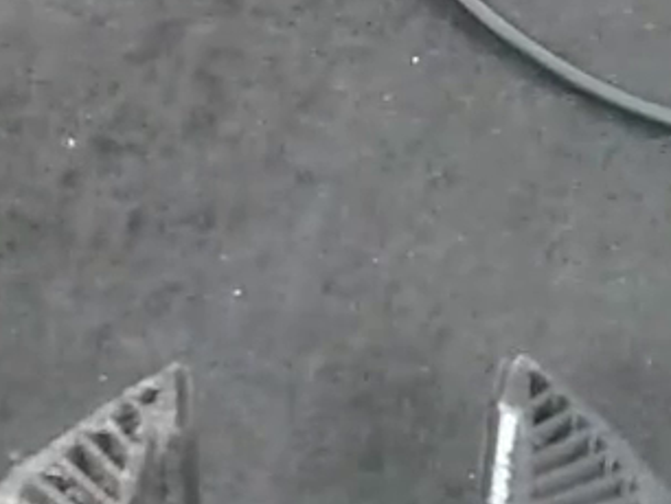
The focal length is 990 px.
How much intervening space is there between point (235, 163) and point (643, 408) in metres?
0.074

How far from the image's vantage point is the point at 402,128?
0.533 ft

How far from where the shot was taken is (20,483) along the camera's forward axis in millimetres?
100

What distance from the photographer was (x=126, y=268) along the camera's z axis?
0.518 feet

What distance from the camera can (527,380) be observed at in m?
0.124

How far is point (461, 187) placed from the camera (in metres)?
0.160

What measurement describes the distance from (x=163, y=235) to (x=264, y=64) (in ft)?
0.109

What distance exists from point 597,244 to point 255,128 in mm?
57

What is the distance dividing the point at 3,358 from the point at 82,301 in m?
0.015

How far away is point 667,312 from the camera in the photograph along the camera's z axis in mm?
154

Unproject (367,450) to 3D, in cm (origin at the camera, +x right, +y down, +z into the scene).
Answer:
(0.5, 3.0, 15.0)

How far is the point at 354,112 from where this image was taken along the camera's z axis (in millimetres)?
163

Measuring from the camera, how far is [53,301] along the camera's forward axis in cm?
15.7

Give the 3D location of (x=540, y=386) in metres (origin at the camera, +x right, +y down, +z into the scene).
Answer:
(0.025, 0.017, 0.124)

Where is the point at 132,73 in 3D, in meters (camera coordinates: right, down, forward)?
(-0.034, -0.030, 0.165)

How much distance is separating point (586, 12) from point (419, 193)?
41 mm

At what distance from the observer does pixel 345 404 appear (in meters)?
0.152
